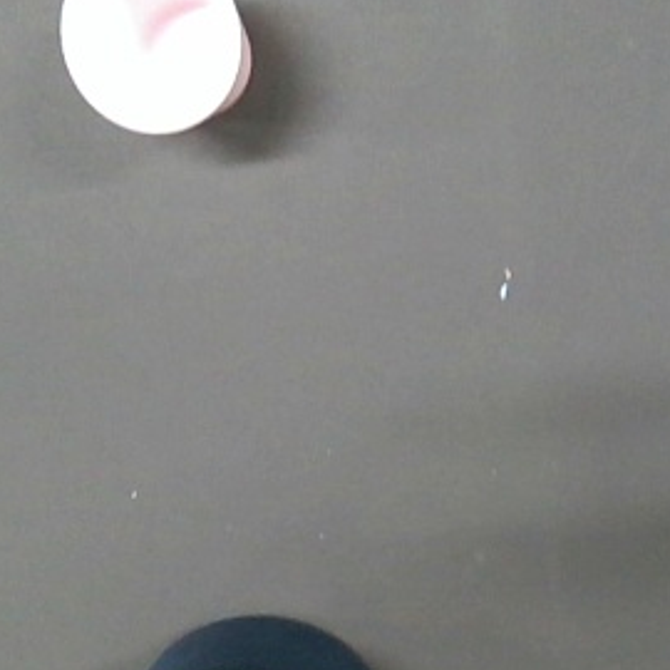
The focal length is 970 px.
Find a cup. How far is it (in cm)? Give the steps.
Position in the image: (150, 28)
Edges: (66, 64), (235, 7)
Size in the image = √((235 − 66)² + (64 − 7)²) = 178 px
Real size ≈ 7.6 cm
Distance from the camera = focal length × real size ÷ size in the image = 970 × 7.6 ÷ 178 = 41.4 cm
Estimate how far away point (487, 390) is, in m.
0.53
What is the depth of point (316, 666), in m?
0.54
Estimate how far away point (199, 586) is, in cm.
56.8
